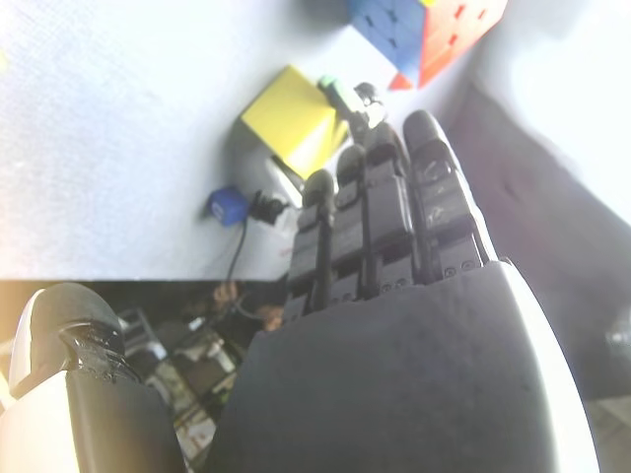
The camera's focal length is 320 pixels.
Q: What's the camera depth reading for pixel <265, 122>?
A: 31.4 centimetres
Q: What's the camera depth reading for pixel <116, 29>?
A: 18.6 centimetres
Q: What's the camera depth reading for pixel <90, 70>?
A: 19.2 centimetres
Q: What's the camera depth reading for pixel <98, 54>?
A: 18.9 centimetres
